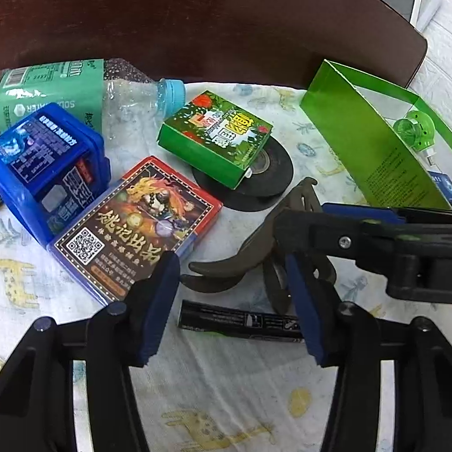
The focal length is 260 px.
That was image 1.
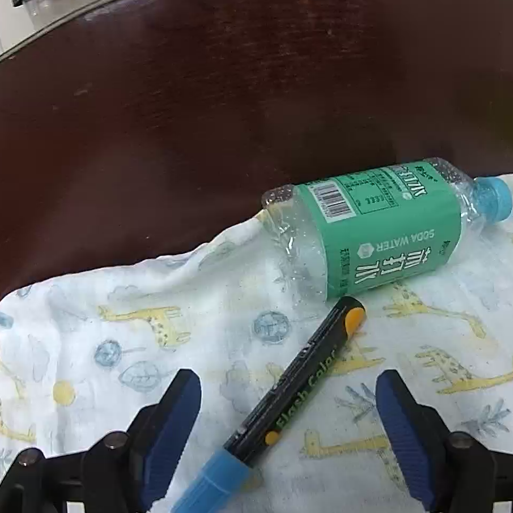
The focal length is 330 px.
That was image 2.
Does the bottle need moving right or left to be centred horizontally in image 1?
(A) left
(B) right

B

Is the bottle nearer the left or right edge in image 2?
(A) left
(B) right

B

